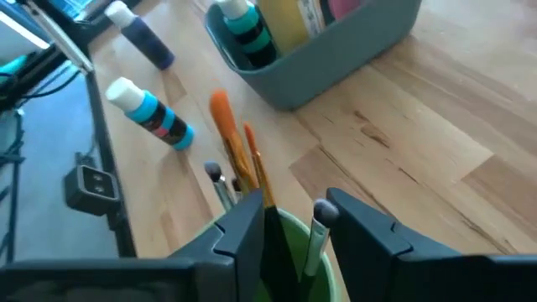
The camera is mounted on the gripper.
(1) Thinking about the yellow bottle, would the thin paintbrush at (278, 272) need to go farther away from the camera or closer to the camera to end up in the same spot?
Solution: Farther.
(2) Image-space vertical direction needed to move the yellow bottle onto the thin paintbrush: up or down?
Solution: Down.
